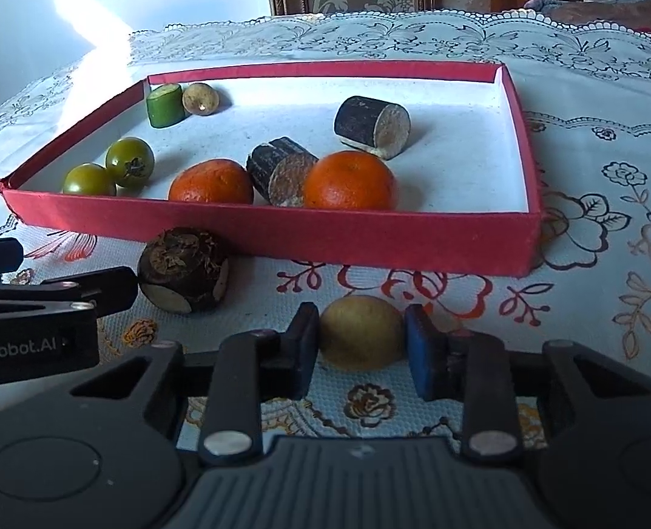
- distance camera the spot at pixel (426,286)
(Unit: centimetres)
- 18.8 centimeters
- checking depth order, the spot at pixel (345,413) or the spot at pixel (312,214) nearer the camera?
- the spot at pixel (345,413)
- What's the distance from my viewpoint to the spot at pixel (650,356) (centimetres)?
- 13.9 centimeters
